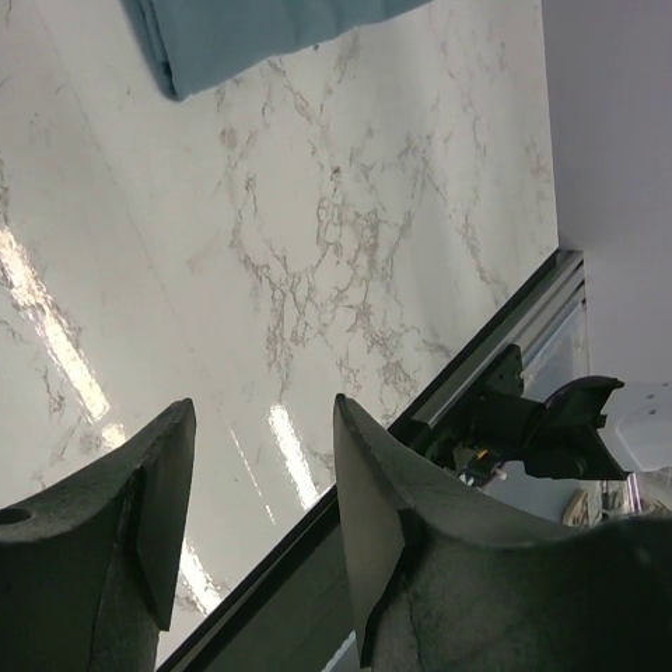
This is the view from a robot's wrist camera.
- distance, fingertips to the cloth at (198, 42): 23.0 centimeters
